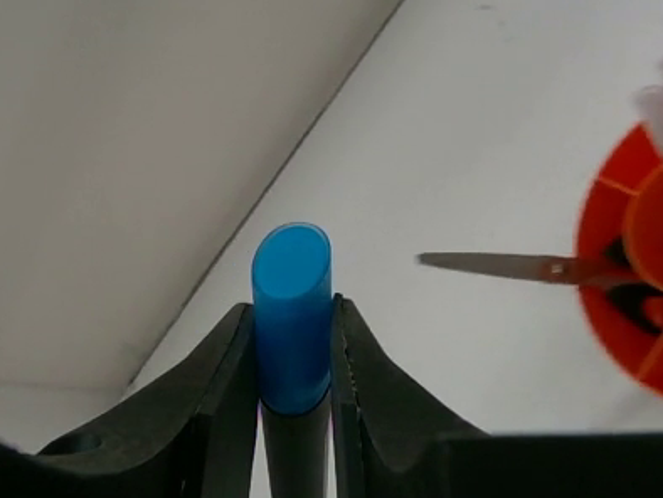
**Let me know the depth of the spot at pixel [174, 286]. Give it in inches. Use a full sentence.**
From the lens, the spot at pixel [174, 286] is about 37.5 inches away.

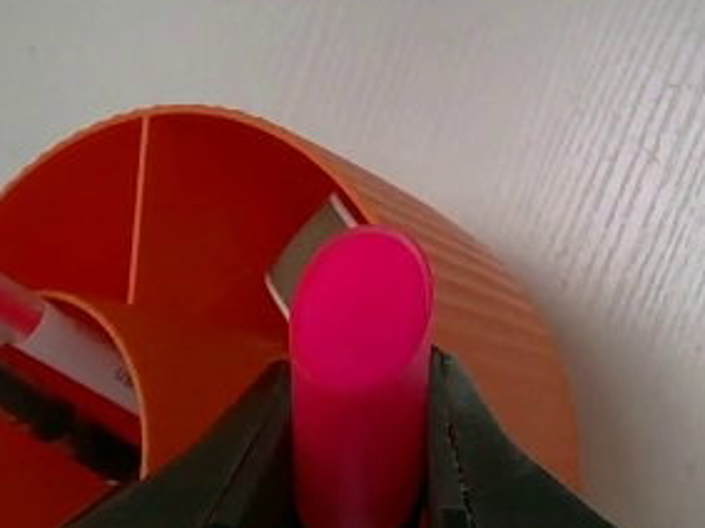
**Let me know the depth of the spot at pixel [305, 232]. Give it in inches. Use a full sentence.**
From the lens, the spot at pixel [305, 232] is about 9.1 inches away.

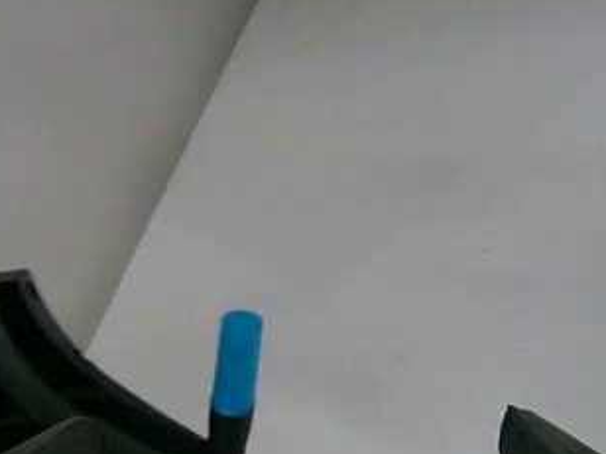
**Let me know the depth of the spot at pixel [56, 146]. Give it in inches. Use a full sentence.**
From the lens, the spot at pixel [56, 146] is about 30.0 inches away.

